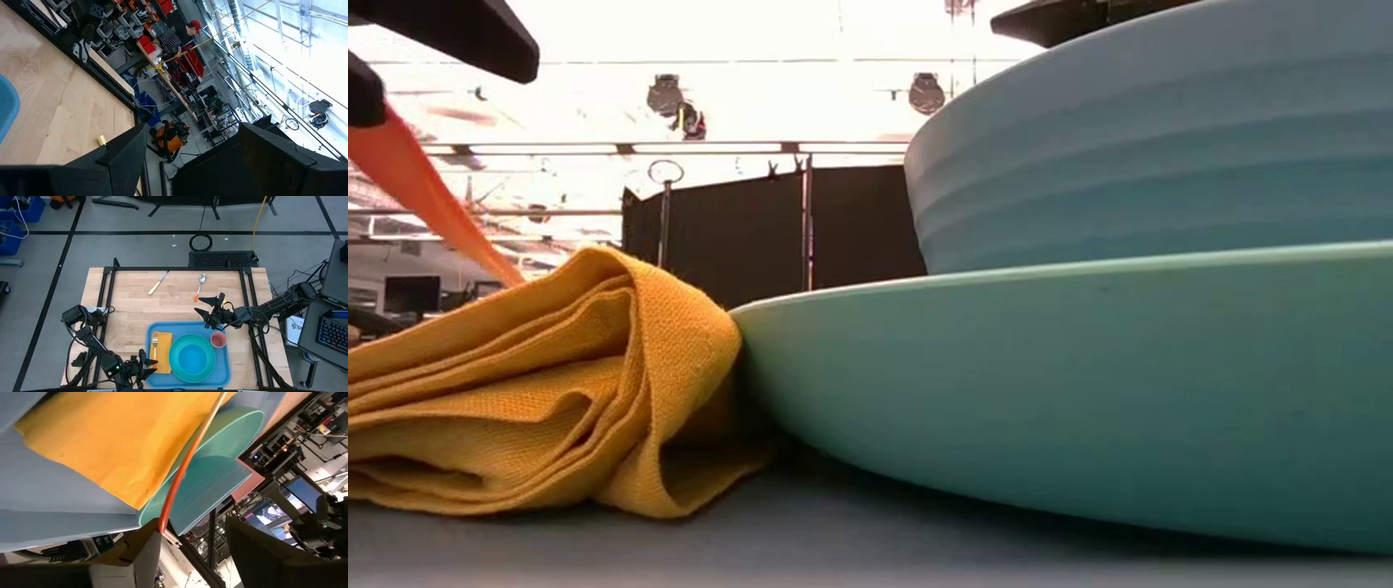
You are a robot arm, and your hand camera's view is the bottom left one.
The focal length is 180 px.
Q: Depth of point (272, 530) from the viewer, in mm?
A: About 1473 mm.
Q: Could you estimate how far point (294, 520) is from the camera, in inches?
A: 17.3 in.
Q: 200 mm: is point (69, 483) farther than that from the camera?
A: No
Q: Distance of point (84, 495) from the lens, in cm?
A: Around 16.5 cm.
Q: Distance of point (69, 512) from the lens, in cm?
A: Somewhere near 16.9 cm.
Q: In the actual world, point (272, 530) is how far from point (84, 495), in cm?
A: Straight line: 162.2 cm.
